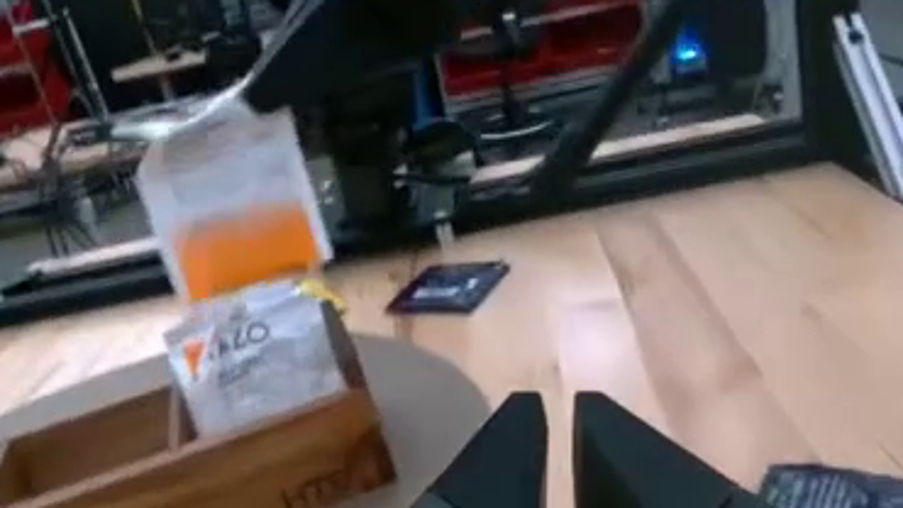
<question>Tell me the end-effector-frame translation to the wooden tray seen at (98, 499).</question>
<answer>Left 6.4 in, down 4.9 in and forward 6.5 in</answer>
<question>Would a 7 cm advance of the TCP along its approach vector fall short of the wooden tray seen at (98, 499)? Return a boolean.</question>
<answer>True</answer>
